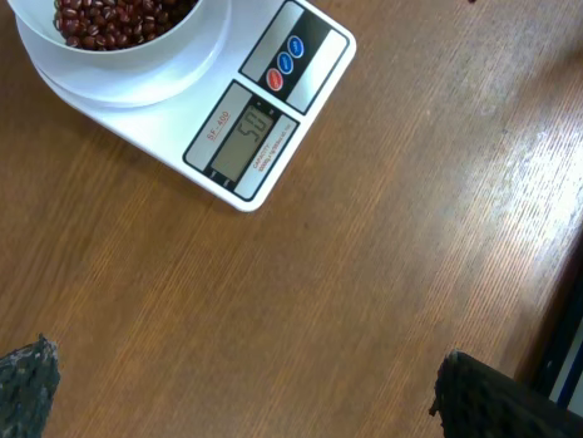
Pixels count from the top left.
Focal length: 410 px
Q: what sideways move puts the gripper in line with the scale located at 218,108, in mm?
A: left: 24 mm
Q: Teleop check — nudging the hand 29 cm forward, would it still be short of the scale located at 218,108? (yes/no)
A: no
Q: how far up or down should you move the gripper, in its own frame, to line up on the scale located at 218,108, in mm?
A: up: 22 mm
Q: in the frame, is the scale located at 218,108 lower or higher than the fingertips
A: higher
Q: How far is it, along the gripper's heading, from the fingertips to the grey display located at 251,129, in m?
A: 0.211 m
